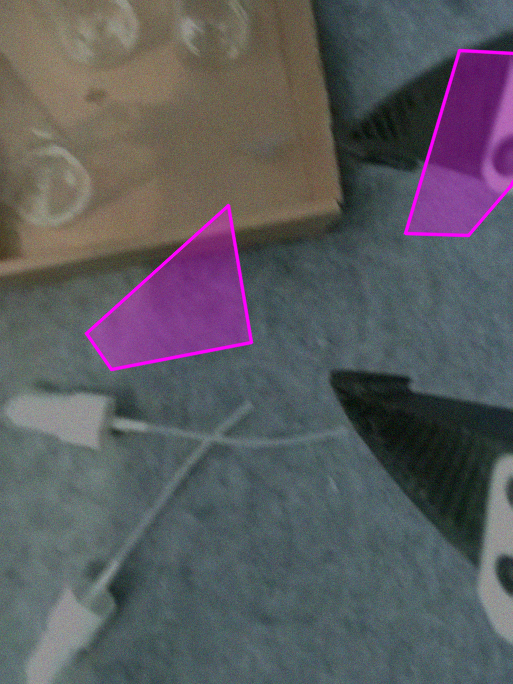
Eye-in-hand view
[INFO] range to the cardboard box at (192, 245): 19.7 centimetres
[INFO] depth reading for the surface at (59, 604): 20.1 centimetres
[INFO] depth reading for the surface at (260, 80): 23.1 centimetres
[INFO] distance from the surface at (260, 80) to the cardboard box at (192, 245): 9.5 centimetres
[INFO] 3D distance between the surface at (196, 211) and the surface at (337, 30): 11.4 centimetres
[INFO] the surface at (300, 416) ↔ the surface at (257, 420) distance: 2.1 centimetres
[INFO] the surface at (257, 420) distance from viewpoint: 22.6 centimetres
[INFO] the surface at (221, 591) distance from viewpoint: 22.2 centimetres
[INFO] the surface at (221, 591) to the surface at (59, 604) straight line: 7.0 centimetres
